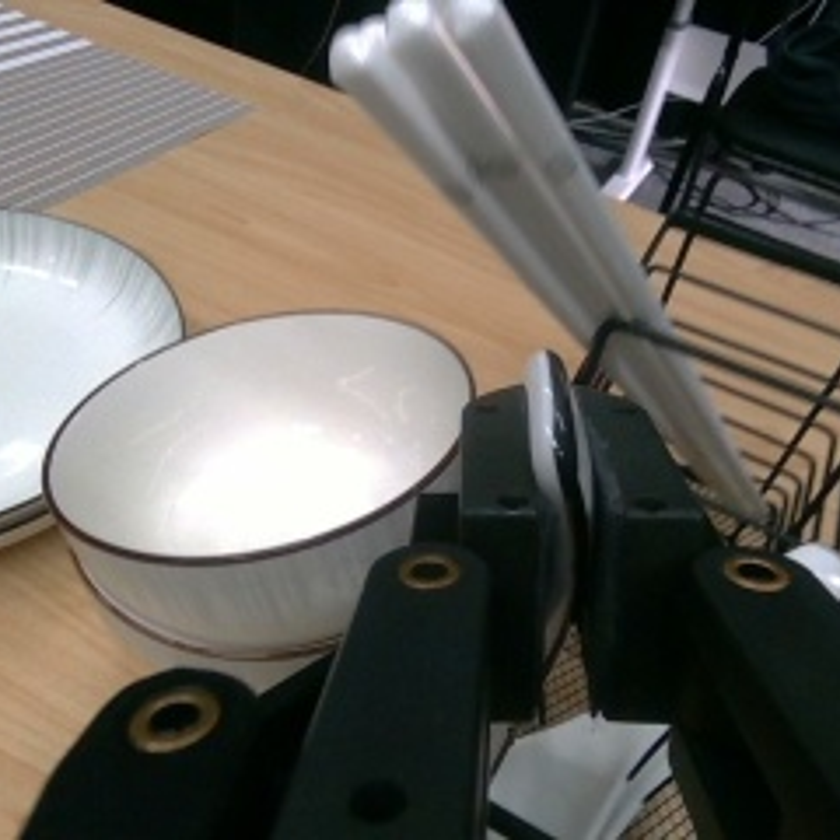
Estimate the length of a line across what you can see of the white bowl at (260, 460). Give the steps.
Actual size ≈ 11.7 cm
Edges: (116, 614), (408, 322)
Apparent size = √((408 - 116)² + (614 - 322)²) = 413 px
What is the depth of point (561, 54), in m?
1.664
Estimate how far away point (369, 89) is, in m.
0.107
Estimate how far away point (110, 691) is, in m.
0.237
